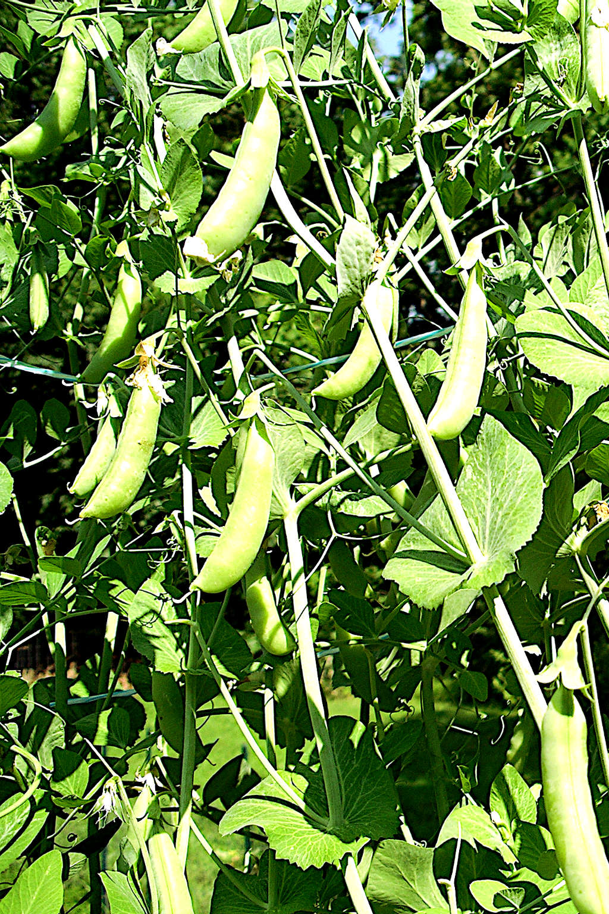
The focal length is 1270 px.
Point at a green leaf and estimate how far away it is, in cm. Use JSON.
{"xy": [487, 513], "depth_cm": 44.9}
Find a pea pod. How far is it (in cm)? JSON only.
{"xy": [242, 179], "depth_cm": 43.5}
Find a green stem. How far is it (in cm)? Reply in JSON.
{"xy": [194, 639], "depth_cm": 51.9}
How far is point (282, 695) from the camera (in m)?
0.549
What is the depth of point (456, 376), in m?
0.434
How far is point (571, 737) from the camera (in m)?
0.365
